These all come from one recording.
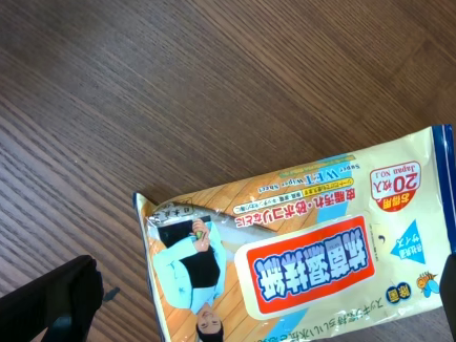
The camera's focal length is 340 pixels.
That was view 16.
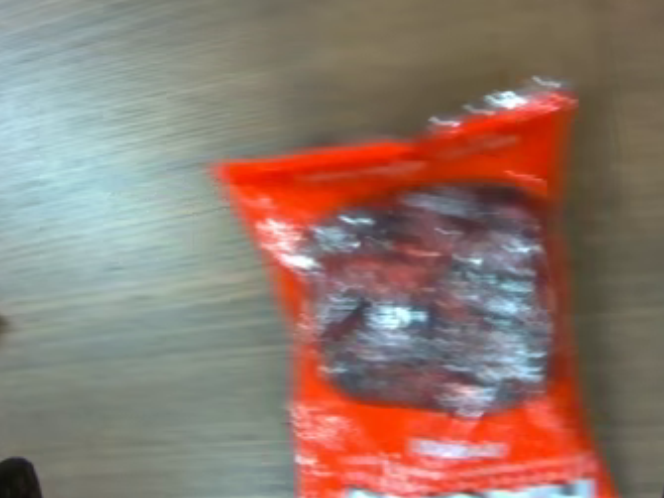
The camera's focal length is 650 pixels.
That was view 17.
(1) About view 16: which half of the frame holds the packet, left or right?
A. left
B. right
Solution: B.
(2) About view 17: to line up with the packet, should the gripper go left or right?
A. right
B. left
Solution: A.
